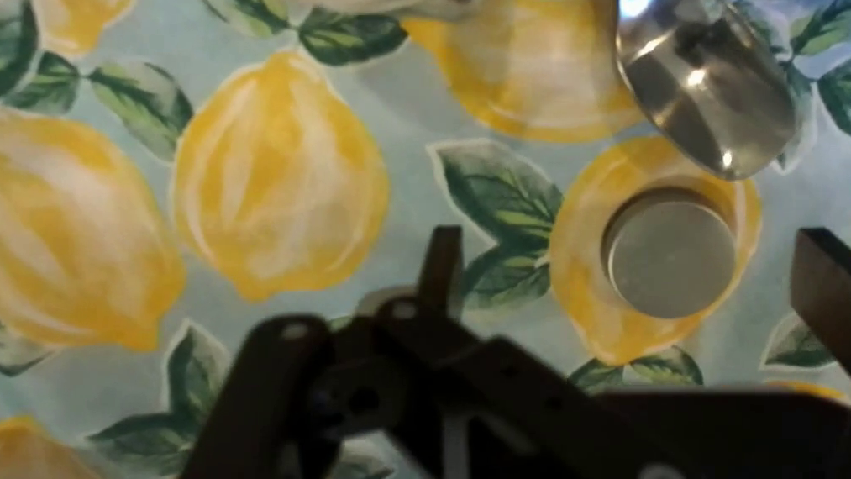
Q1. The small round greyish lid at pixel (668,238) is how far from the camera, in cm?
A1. Roughly 19.7 centimetres.

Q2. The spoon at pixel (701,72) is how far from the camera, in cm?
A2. Roughly 17.0 centimetres.

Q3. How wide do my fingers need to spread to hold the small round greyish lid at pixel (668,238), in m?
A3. Roughly 0.044 metres.

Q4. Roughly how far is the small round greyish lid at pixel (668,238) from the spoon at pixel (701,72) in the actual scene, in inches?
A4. Roughly 2.2 inches.

